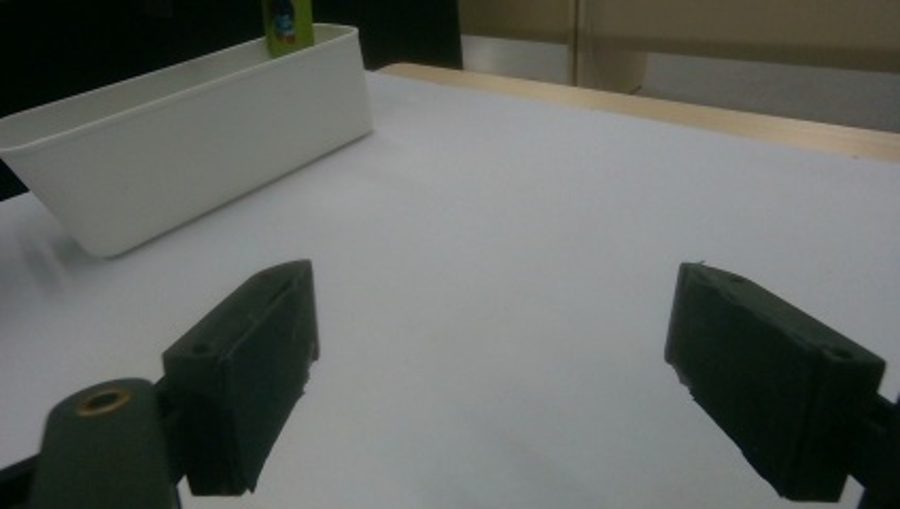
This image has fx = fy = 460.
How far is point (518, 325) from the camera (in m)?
0.240
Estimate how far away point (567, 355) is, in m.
0.221
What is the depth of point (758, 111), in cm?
186.3
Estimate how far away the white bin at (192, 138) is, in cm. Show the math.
Actual size ≈ 25.8 cm
Edges: (34, 193), (366, 91)
Apparent size = √((366 − 34)² + (193 − 91)²) = 347 px
Distance = focal length × actual size / apparent size = 460 × 25.8 / 347 = 34.2 cm
